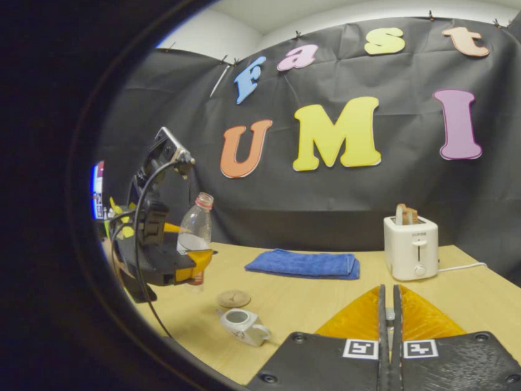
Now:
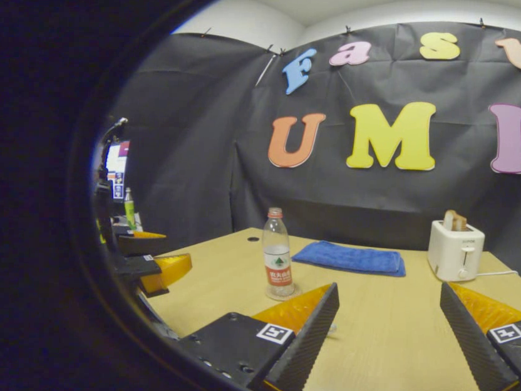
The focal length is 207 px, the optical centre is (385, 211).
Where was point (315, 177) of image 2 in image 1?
[265, 184]
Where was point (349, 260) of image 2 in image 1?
[300, 265]
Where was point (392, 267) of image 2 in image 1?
[343, 270]
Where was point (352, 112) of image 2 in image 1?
[296, 115]
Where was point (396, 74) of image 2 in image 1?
[340, 73]
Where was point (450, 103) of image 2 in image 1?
[394, 95]
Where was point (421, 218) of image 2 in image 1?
[374, 216]
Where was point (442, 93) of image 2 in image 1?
[386, 86]
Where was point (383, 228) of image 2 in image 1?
[336, 230]
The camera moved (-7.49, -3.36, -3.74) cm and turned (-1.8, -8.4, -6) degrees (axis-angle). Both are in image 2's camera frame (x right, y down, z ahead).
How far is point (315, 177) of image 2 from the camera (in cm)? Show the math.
Match in image 1: (265, 184)
Lens distortion: too large to triangulate
Depth ≈ 89.9 cm
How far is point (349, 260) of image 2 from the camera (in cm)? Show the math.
Match in image 1: (300, 265)
Lens distortion: too large to triangulate
Depth ≈ 67.1 cm
